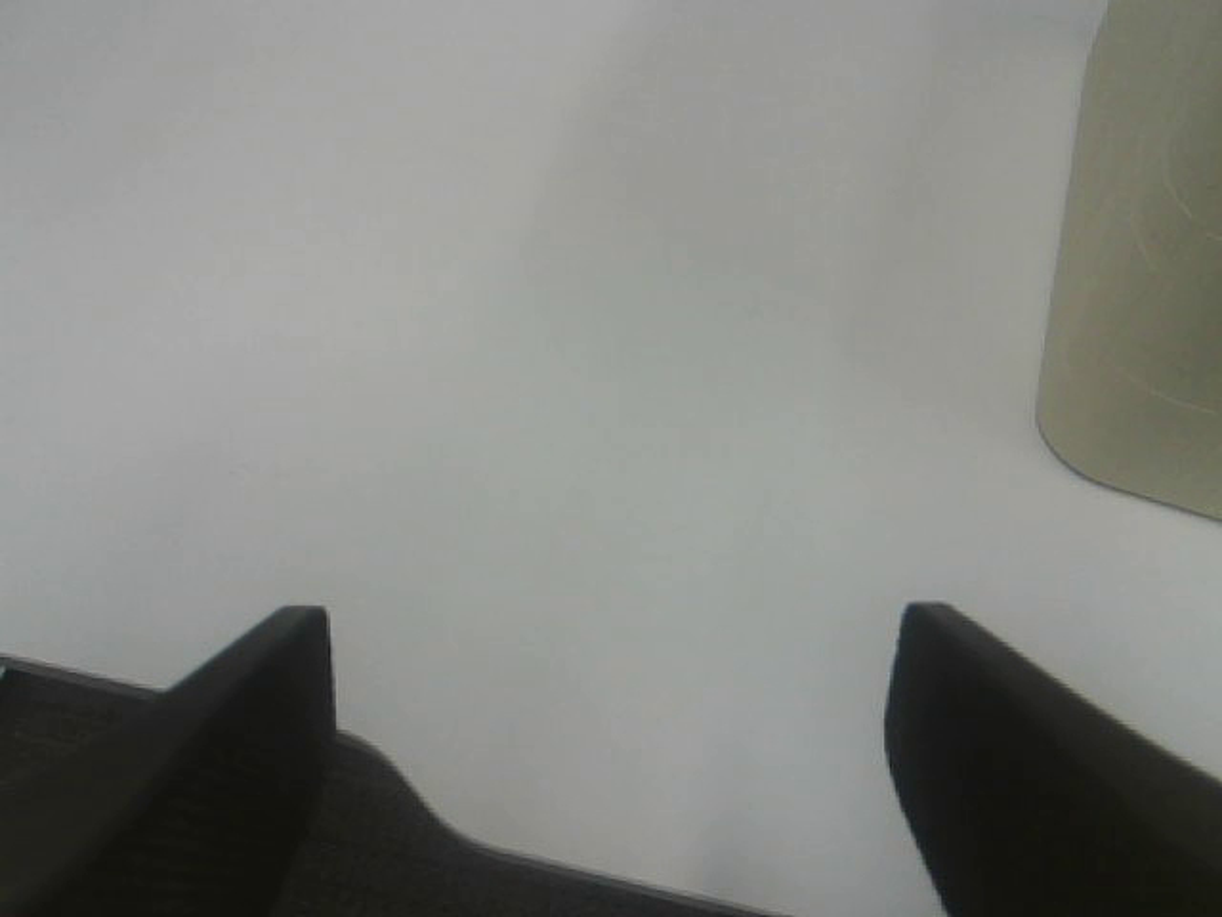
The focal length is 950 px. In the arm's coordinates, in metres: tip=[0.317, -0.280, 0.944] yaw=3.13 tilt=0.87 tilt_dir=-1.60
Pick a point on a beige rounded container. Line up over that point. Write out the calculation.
Beige rounded container: at (1146, 268)
Going straight down, the gripper lands at: (580, 849)
Offset right in the image ≈ 0.177 m
Offset up in the image ≈ 0.162 m
Image right, in the arm's axes = (cos(yaw), sin(yaw)) = (cos(3.13), sin(3.13)) = (-1.000, 0.012)
Image up, in the arm's axes = (-sin(yaw), cos(yaw)) = (-0.012, -1.000)
Move = offset right × image right + offset up × image up = 0.177 × (-1.000, 0.012) + 0.162 × (-0.012, -1.000) = (-0.179, -0.160) m
New position = tip + move = (0.317, -0.280) + (-0.179, -0.160) = (0.138, -0.440) m
Length of the move = √((-0.179)² + (-0.160)²) = 0.240 m
Already lined up (within 0.02 m)? 0.240 ≥ 0.02, so no
